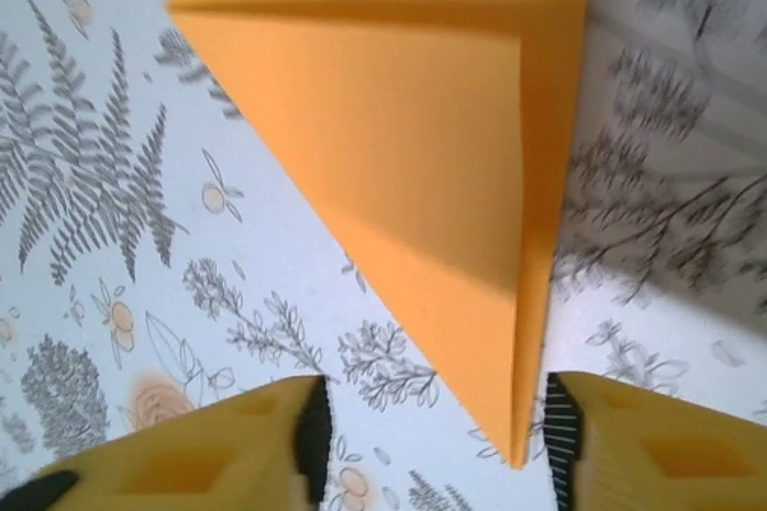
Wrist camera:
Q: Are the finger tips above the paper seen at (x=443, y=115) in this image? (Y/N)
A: N.
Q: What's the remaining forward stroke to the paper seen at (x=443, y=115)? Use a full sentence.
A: Ignoring sideways offset, the paper seen at (x=443, y=115) is ahead of the fingertips along the tool axis by 4.2 centimeters.
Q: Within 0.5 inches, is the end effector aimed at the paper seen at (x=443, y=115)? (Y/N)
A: N
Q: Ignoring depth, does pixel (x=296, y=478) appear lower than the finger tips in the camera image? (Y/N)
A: Y.
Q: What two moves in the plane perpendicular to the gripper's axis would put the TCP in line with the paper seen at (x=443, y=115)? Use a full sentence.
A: The alignment correction needed for the paper seen at (x=443, y=115) in the gripper frame is 0.1 centimeters right and 3.3 centimeters up.
